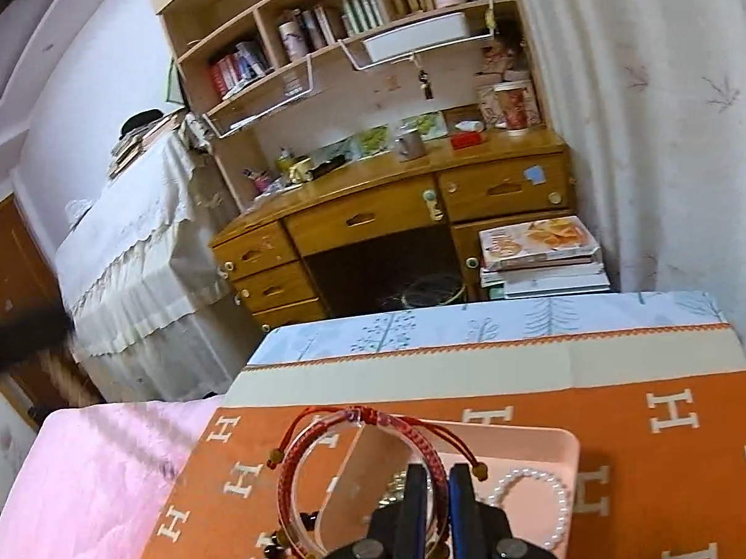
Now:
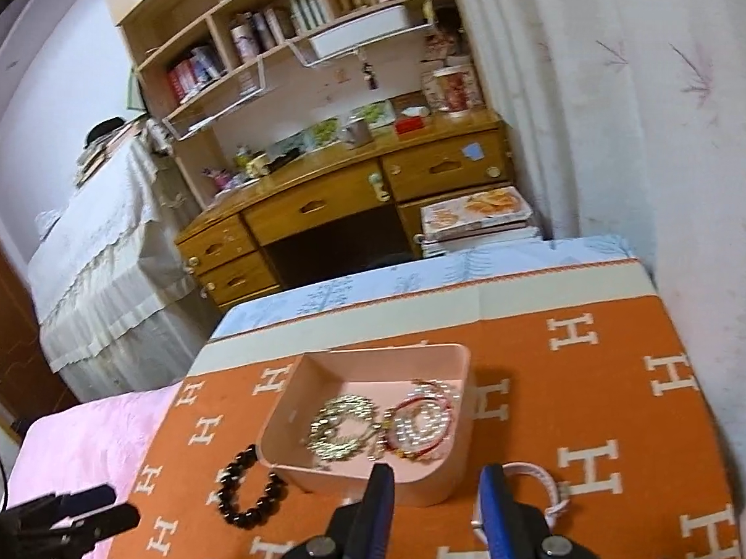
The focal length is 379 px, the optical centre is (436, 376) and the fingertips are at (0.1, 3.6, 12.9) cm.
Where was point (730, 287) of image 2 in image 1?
out of view
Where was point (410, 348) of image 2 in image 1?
[500, 421]
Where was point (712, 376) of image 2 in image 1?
out of view
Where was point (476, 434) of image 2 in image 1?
[574, 531]
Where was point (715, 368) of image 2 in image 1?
out of view
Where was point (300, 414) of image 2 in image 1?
[364, 489]
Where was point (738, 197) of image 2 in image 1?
out of view
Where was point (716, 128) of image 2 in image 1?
out of view
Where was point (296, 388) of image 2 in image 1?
[359, 458]
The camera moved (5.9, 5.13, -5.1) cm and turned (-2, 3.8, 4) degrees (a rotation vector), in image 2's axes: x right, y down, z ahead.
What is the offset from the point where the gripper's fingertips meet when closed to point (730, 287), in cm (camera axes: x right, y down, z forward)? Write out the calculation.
Same point in image 1: out of view, so can't triangulate
Depth ~ 20.5 cm
Right of the camera ~ 21.1 cm
Down from the camera ~ -6.4 cm
Offset = (right, down, depth) - fingertips = (21.1, -6.4, 20.5) - (0.1, 3.6, 12.9) = (21.0, -10.0, 7.6) cm
Between the fingers? no
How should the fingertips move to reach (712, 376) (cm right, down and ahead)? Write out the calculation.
Same point in image 1: out of view, so can't triangulate
Depth ~ 25.9 cm
Right of the camera ~ 23.4 cm
Down from the camera ~ 0.0 cm
Offset = (right, down, depth) - fingertips = (23.4, 0.0, 25.9) - (0.1, 3.6, 12.9) = (23.3, -3.6, 13.0) cm
Between the fingers? no
